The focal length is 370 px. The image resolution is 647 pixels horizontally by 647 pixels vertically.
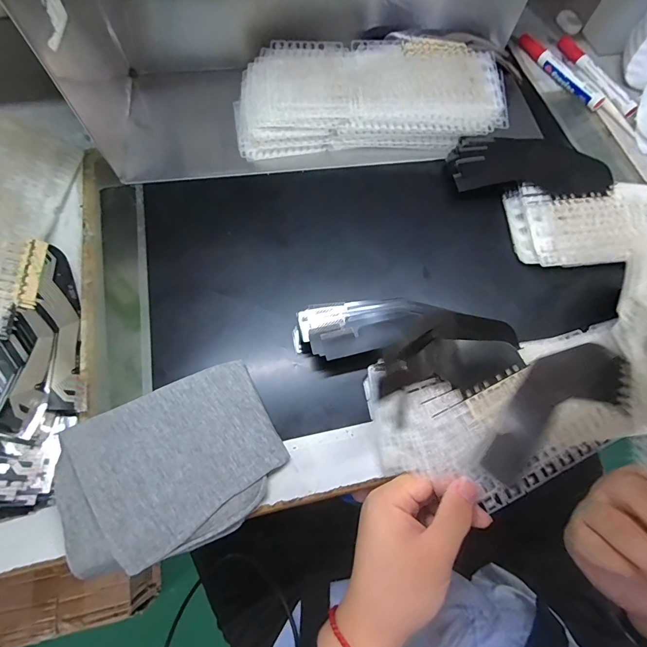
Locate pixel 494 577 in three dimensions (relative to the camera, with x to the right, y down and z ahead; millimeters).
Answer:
(193, 287, 415)

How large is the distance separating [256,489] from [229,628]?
338mm

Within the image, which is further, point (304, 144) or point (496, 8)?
point (496, 8)

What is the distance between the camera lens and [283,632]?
409mm

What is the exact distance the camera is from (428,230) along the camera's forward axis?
0.377 m

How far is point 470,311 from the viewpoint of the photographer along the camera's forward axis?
34.3 cm

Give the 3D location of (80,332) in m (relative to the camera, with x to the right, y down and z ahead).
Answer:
(-0.210, 0.008, 0.318)

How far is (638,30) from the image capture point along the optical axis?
0.443 metres

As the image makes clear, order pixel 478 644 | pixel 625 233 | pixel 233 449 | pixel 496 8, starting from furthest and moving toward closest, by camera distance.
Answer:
pixel 496 8
pixel 625 233
pixel 478 644
pixel 233 449

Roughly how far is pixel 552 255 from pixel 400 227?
14.4 centimetres

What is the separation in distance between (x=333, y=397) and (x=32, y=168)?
361 millimetres

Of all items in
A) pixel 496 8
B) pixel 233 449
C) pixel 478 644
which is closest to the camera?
pixel 233 449

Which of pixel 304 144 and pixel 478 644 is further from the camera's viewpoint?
pixel 304 144

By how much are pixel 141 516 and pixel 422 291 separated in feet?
0.956

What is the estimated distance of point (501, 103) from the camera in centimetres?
39.5

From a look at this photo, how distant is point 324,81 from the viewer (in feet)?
1.283

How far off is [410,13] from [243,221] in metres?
0.317

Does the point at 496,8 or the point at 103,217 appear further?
the point at 496,8

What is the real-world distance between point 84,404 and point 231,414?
0.389 feet

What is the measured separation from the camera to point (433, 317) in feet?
0.913

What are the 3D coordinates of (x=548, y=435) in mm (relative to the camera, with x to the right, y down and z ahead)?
(172, 85, 280)

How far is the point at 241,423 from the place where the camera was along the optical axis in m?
0.282

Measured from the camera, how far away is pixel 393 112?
0.382 meters
